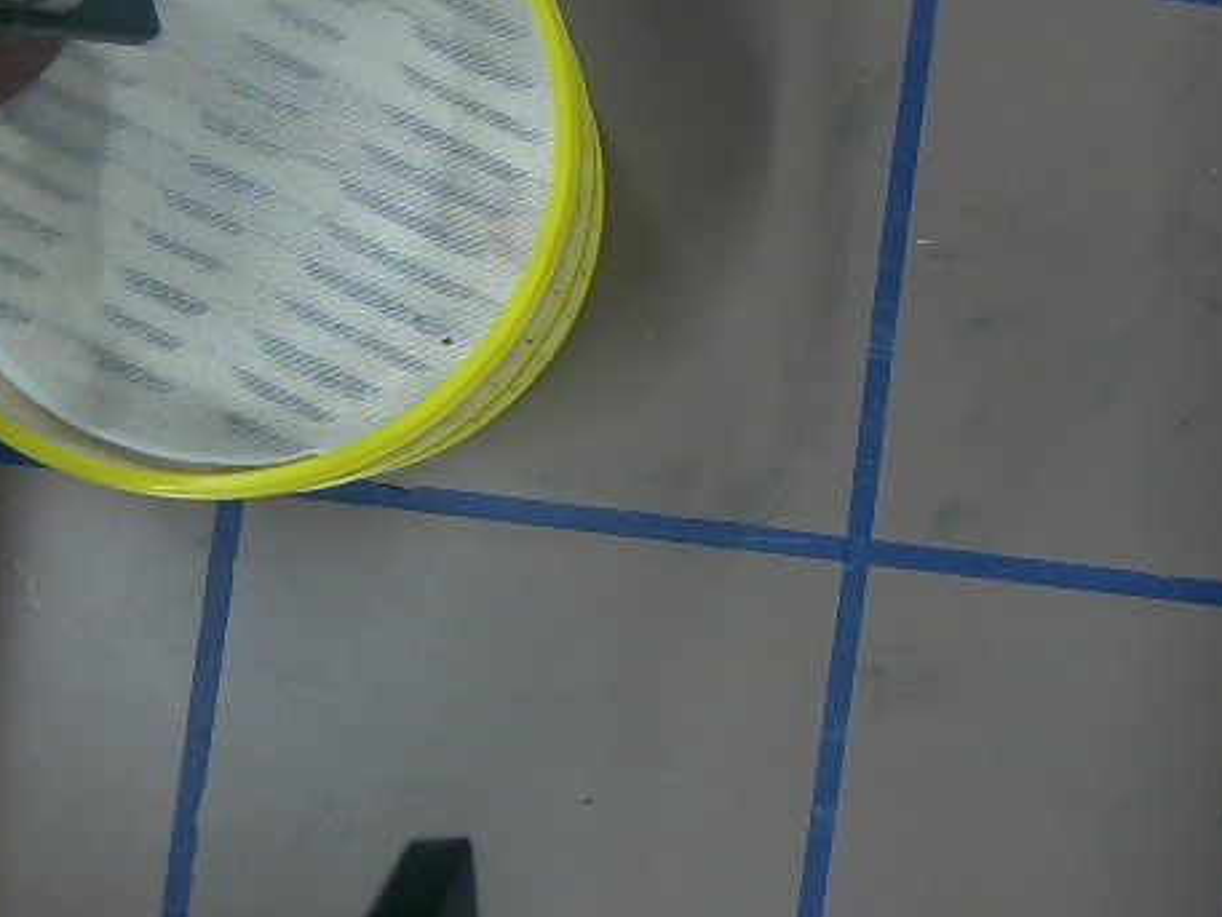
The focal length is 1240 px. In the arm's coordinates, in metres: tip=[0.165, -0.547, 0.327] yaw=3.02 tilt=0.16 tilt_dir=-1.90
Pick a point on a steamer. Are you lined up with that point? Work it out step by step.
Steamer: pixel (562, 110)
Spot straight below the gripper: (760, 606)
Offset right in the image ≈ -0.060 m
Offset up in the image ≈ 0.158 m
Image right, in the arm's axes = (cos(yaw), sin(yaw)) = (cos(3.02), sin(3.02)) = (-0.993, 0.121)
Image up, in the arm's axes = (-sin(yaw), cos(yaw)) = (-0.121, -0.993)
Move = offset right × image right + offset up × image up = -0.060 × (-0.993, 0.121) + 0.158 × (-0.121, -0.993) = (0.040, -0.164) m
Goal = tip + move = (0.165, -0.547) + (0.040, -0.164) = (0.205, -0.711) m
Length of the move = √(0.040² + (-0.164)²) = 0.169 m
Lined up (within 0.02 m)? 0.169 ≥ 0.02, so no
